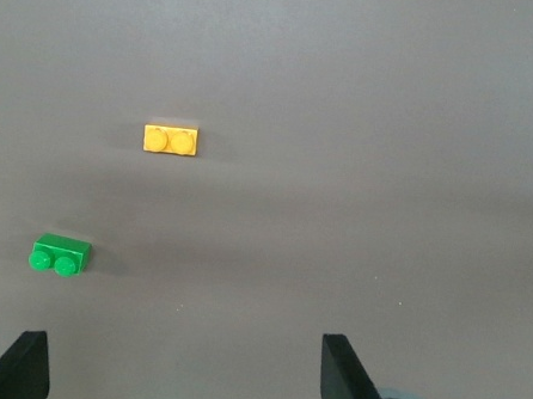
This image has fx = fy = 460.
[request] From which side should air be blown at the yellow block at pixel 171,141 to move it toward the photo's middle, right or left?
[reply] left
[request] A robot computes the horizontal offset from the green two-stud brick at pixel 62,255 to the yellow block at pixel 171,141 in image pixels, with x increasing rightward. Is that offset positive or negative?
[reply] positive
